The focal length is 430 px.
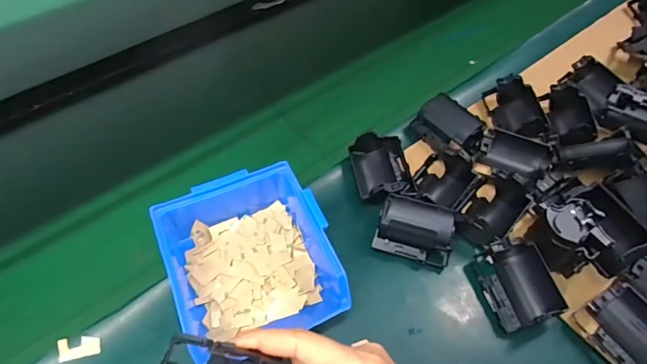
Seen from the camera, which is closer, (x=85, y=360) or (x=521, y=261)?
(x=85, y=360)

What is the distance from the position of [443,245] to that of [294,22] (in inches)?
18.46

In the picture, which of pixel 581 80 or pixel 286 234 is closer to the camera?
pixel 286 234

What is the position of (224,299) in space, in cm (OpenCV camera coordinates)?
(-8.4, 10.0, 36.1)

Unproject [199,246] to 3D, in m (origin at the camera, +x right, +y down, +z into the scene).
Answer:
(-0.114, 0.059, 0.391)

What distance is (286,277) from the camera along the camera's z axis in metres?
0.370

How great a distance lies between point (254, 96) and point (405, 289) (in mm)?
414

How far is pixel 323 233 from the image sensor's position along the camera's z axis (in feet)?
1.112

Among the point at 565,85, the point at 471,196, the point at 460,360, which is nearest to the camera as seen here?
the point at 460,360

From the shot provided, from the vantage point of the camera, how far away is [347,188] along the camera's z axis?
1.445 ft

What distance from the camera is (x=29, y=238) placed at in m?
0.416

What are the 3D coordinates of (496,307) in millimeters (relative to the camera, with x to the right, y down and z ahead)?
(153, 111, 377)

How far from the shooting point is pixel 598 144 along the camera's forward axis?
0.451 meters

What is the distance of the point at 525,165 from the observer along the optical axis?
1.500 feet

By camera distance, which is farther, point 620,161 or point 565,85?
point 565,85

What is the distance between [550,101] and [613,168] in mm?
135

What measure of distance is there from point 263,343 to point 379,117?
344 millimetres

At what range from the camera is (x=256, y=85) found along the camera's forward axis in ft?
2.233

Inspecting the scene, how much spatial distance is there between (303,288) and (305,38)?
0.480 meters

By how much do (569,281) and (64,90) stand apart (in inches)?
23.35

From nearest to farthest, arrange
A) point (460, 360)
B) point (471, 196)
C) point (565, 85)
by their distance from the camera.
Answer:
point (460, 360) < point (471, 196) < point (565, 85)

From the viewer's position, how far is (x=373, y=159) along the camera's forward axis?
1.473 feet

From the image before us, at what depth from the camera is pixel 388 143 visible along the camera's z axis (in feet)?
1.472
